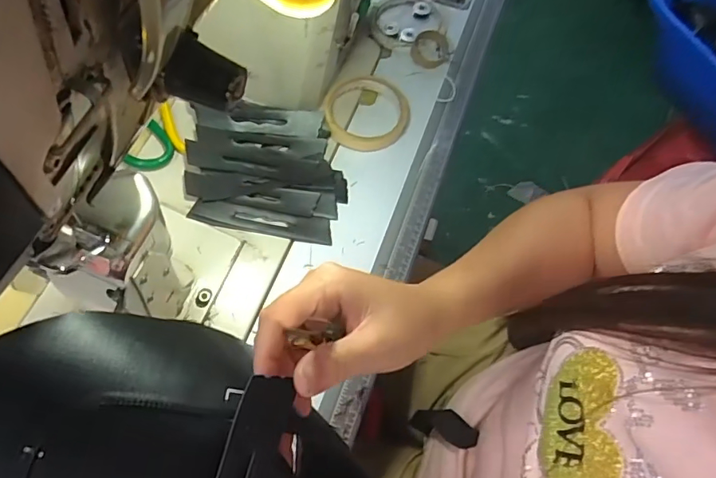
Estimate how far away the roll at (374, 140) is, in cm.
53.0
